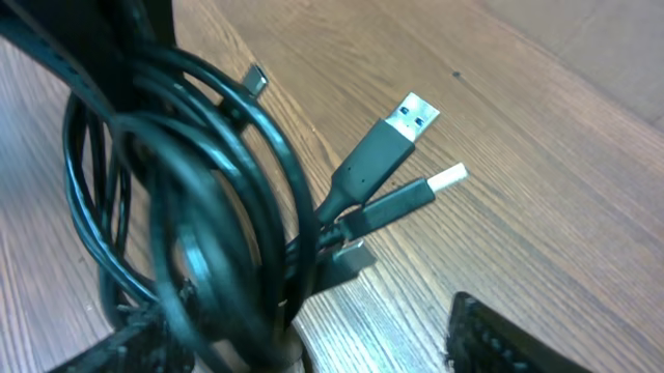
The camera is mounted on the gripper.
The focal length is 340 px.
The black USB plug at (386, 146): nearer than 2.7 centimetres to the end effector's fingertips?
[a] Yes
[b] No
[b] No
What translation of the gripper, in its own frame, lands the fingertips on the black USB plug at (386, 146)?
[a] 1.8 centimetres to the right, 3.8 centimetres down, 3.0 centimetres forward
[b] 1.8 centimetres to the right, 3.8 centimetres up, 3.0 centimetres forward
[b] 1.8 centimetres to the right, 3.8 centimetres up, 3.0 centimetres forward
